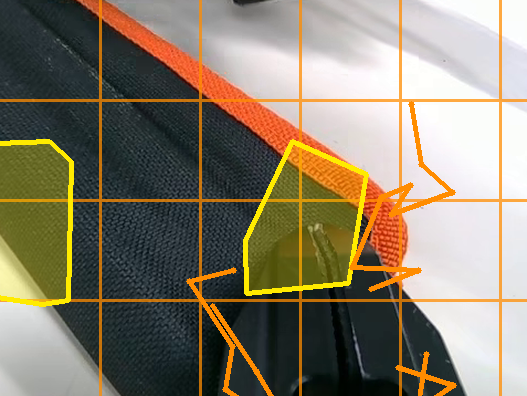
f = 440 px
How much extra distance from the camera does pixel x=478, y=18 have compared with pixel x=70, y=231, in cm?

Roughly 13.4cm.

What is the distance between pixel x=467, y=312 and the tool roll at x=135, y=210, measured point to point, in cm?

Roughly 8.7cm.

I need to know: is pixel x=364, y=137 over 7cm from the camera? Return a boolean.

True

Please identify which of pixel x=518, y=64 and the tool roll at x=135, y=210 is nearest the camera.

The tool roll at x=135, y=210.

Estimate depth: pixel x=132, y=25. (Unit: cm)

Roughly 13.6cm.

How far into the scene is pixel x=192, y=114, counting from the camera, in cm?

Roughly 11.3cm.

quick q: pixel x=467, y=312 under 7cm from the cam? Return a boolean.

False

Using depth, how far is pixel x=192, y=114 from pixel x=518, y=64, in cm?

Roughly 17.6cm.

